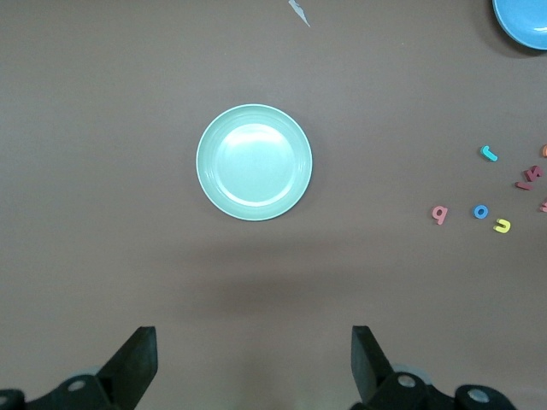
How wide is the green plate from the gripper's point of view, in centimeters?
~19.6 cm

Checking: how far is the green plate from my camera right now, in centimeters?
~58.5 cm

